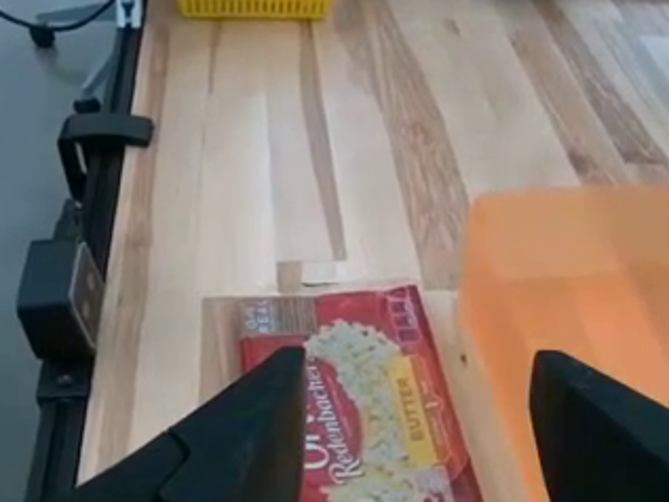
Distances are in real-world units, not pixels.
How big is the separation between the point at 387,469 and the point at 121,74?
37.7 centimetres

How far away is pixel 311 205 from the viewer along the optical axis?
0.454 metres

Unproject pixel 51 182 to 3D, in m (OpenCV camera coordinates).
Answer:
(-0.691, -0.167, 1.691)

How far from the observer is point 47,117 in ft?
6.103

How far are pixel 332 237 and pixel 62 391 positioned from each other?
0.595 feet

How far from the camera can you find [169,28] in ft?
1.926

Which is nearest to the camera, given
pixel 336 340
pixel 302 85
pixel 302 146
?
pixel 336 340

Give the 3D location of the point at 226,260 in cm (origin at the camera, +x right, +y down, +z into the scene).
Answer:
(-6.5, 0.6, 41.5)

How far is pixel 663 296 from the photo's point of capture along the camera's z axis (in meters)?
0.422

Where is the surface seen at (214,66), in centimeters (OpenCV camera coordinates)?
(-9.6, -14.8, 55.4)

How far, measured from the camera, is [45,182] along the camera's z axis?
169.0 centimetres

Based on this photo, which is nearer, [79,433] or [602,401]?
[602,401]

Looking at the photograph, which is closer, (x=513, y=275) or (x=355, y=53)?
(x=513, y=275)

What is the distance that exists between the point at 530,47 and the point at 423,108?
0.151m

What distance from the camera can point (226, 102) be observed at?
0.523 metres

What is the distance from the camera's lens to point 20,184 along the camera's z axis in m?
1.678

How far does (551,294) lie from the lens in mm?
416

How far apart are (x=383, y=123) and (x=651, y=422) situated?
0.461 metres

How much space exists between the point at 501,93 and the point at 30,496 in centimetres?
44.4

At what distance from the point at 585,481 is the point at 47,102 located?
2.042m

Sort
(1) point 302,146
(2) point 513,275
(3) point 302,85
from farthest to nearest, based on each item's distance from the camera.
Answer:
(3) point 302,85, (1) point 302,146, (2) point 513,275

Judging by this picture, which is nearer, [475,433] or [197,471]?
[197,471]

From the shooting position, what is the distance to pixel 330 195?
462 millimetres
